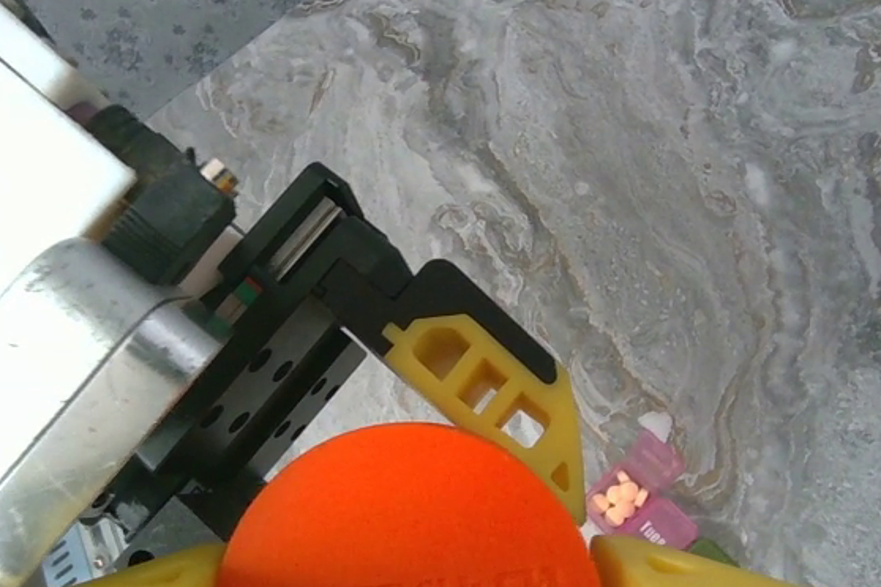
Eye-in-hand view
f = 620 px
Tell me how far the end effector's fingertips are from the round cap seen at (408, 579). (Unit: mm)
20
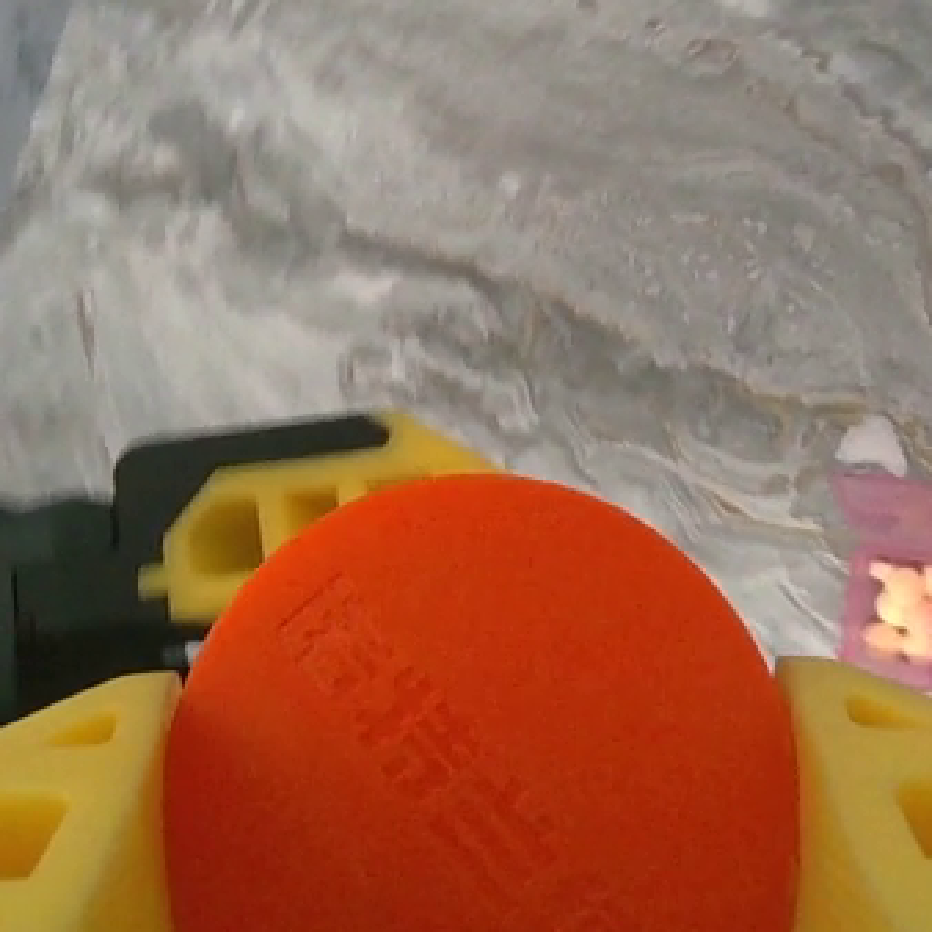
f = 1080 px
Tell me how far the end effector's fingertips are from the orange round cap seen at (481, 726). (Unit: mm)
15
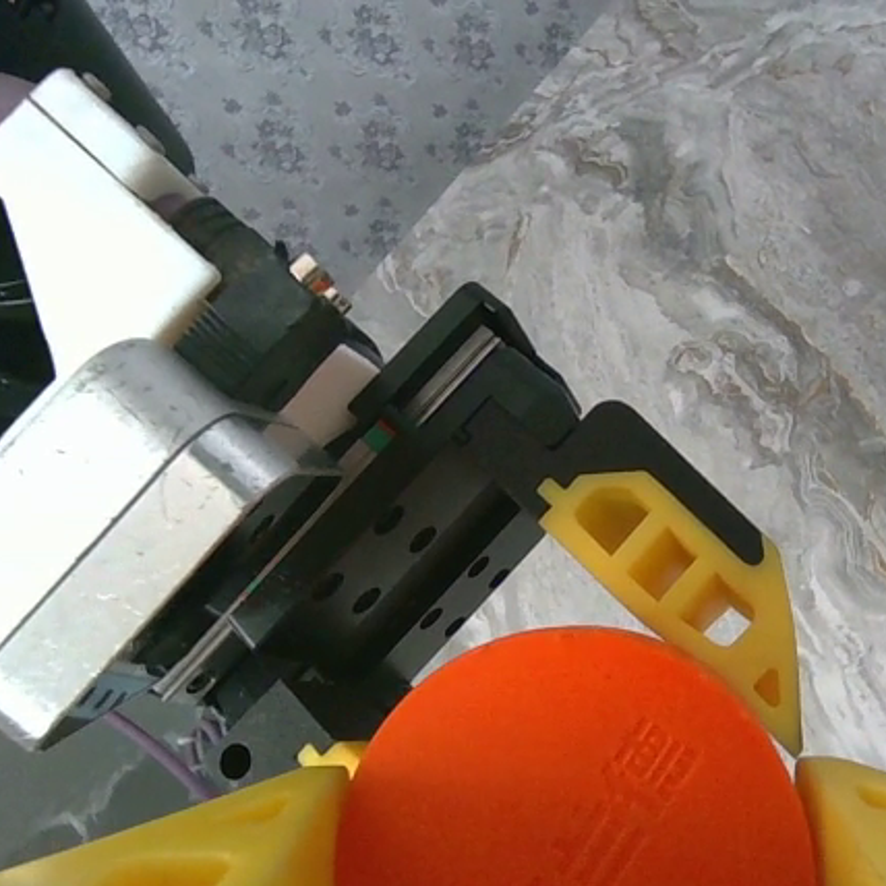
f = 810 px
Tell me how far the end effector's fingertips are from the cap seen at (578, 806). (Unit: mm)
15
